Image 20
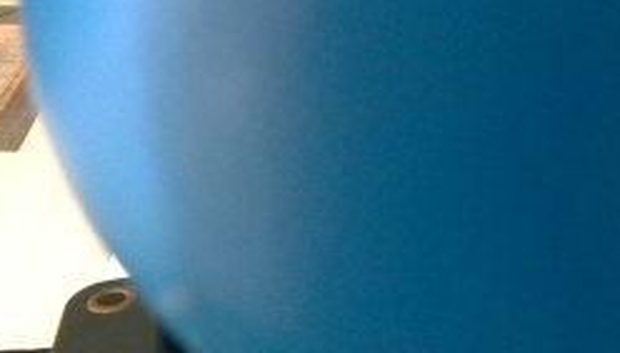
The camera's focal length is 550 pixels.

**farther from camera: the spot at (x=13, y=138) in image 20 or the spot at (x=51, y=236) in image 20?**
The spot at (x=13, y=138) in image 20

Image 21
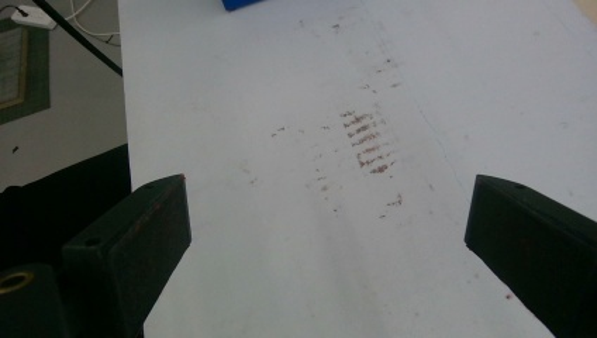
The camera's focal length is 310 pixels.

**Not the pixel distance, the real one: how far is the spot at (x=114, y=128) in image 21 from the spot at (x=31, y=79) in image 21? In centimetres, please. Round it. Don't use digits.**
Fifty-three centimetres

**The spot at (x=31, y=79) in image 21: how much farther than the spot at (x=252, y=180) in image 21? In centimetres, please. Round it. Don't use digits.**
One hundred centimetres

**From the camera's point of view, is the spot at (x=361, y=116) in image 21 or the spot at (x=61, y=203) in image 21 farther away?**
The spot at (x=61, y=203) in image 21

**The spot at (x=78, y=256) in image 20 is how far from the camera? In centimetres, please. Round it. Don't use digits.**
One hundred fifteen centimetres

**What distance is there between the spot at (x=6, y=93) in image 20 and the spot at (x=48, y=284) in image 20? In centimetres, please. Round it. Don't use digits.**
Sixty-five centimetres

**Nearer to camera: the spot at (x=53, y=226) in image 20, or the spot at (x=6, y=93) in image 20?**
The spot at (x=53, y=226) in image 20

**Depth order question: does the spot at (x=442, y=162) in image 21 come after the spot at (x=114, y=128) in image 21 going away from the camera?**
No

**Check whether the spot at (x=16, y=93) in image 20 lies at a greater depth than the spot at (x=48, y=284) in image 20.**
Yes

